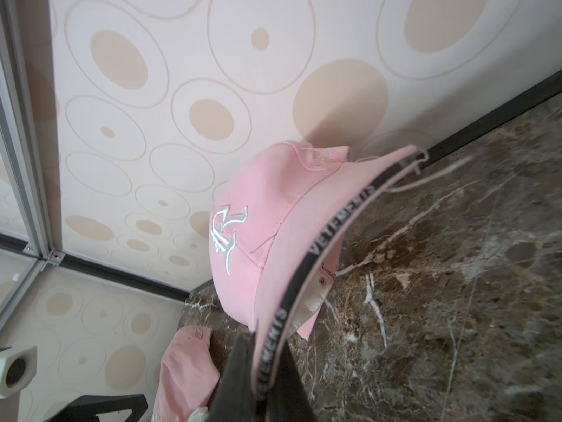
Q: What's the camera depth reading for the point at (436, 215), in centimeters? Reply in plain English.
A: The depth of the point at (436, 215) is 24.5cm.
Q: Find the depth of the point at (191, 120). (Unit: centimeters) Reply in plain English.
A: As far as I can tell, the point at (191, 120) is 30.3cm from the camera.
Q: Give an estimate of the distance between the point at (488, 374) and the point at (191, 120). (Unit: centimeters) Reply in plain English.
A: The point at (488, 374) and the point at (191, 120) sit about 36.2cm from each other.
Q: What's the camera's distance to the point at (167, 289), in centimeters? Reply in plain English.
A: The point at (167, 289) has a depth from the camera of 78.6cm.
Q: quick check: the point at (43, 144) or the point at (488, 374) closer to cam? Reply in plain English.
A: Of the point at (43, 144) and the point at (488, 374), the camera is closer to the point at (488, 374).
